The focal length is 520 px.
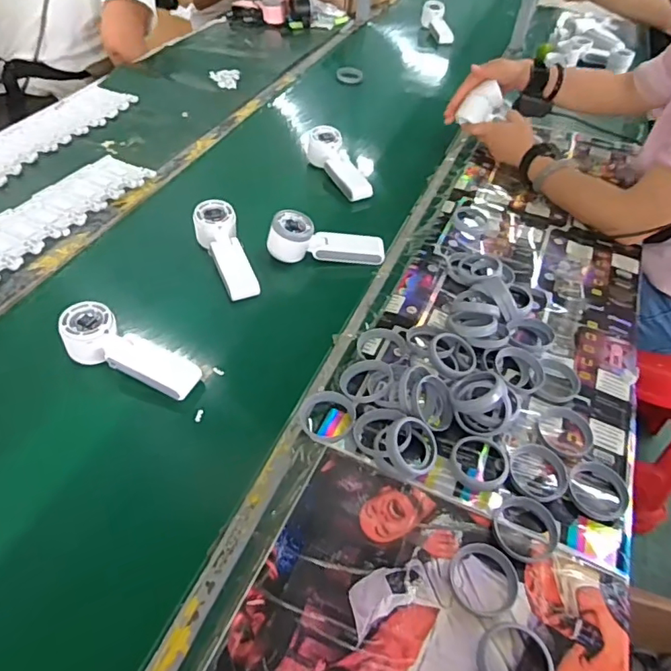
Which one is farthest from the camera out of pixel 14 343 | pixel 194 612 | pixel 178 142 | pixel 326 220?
pixel 178 142

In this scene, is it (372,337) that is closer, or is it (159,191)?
(372,337)

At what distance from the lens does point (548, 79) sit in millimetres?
958

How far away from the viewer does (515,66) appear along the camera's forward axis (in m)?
0.918

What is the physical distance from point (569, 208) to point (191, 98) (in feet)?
2.464

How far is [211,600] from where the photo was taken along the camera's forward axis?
0.441m

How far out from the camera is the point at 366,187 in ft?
2.829

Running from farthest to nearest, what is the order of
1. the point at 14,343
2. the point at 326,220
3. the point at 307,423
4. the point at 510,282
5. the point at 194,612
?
the point at 326,220 → the point at 510,282 → the point at 14,343 → the point at 307,423 → the point at 194,612

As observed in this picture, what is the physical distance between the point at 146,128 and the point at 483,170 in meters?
0.624

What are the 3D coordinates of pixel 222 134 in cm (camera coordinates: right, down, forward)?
(-21.3, -37.9, 98.1)

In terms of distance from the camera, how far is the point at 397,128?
166.6cm

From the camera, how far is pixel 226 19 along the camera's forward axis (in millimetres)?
1355

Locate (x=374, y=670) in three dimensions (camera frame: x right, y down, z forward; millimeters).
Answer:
(31, 265, 412)

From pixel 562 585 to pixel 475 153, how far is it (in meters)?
0.754

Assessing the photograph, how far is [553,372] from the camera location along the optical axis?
63.0cm

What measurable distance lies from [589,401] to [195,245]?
0.568m

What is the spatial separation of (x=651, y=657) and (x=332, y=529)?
33.23 inches

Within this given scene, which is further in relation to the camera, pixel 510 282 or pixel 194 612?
pixel 510 282

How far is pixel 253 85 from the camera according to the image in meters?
1.104

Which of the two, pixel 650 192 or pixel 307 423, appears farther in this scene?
pixel 650 192

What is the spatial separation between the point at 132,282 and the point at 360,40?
3.547 ft

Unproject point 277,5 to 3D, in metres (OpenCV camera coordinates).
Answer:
(-0.149, -0.846, 1.334)

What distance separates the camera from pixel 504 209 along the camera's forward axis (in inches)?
33.11
